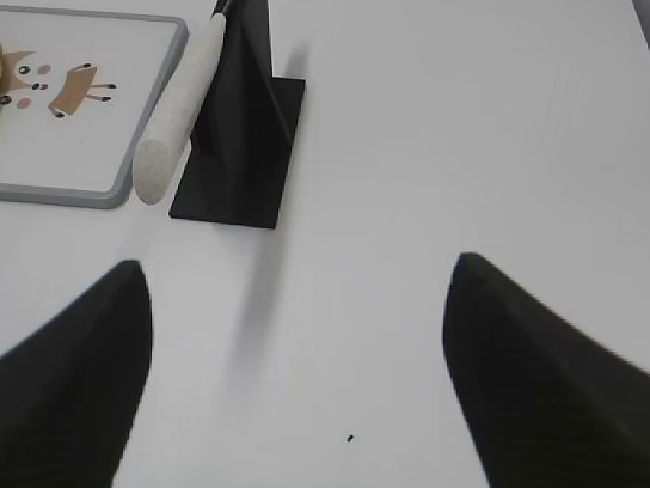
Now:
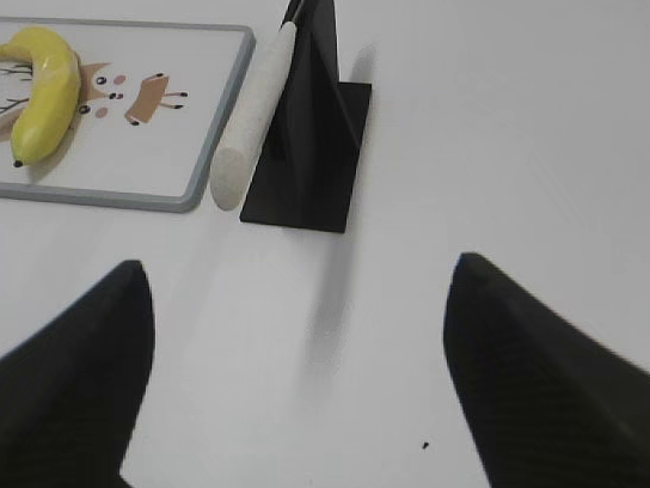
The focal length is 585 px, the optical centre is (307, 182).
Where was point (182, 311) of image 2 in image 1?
hidden
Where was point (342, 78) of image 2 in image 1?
[275, 73]
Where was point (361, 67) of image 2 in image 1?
[295, 62]
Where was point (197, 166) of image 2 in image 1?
[126, 160]
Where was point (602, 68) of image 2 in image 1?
[525, 69]
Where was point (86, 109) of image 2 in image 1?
[7, 99]
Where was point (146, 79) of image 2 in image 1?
[72, 69]
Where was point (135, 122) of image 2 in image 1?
[60, 114]
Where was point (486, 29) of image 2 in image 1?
[418, 28]
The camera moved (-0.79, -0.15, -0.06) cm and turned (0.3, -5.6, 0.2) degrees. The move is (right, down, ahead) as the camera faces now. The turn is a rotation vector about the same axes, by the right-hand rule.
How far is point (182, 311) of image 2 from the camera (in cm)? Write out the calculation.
Match in image 1: hidden, so can't triangulate
Depth ≈ 38.6 cm
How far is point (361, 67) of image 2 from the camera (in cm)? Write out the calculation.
Match in image 1: (295, 62)
Lens distortion: small
Without the rotation = (295, 62) rotated by (-0.3, 5.6, -0.2) degrees = (352, 65)
Disparity in x = 352 − 361 = -9 px, too small to triangulate
Depth ≈ 52.2 cm
